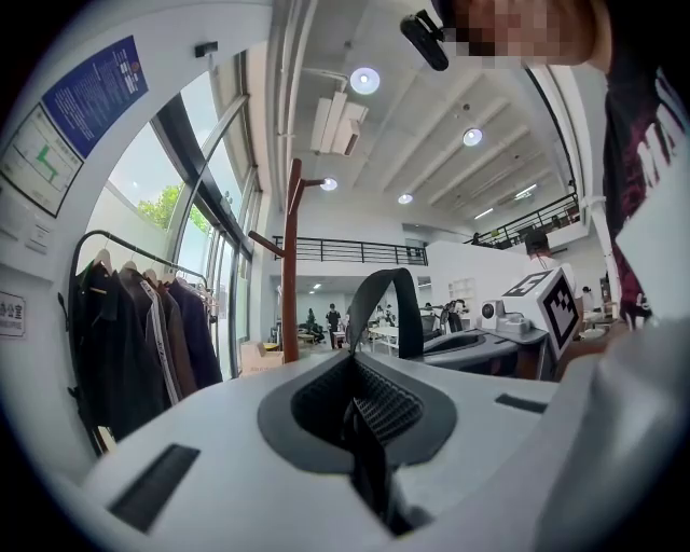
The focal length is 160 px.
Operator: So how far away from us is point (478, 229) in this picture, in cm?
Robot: About 692.3 centimeters from the camera.
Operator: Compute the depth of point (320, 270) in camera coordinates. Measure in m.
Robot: It's roughly 5.137 meters from the lens.
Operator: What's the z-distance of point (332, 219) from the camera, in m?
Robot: Somewhere near 5.582 meters.
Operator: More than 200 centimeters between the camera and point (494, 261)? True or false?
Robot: True
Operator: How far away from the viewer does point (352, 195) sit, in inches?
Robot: Around 235.7 inches.
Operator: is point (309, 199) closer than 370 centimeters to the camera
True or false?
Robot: False
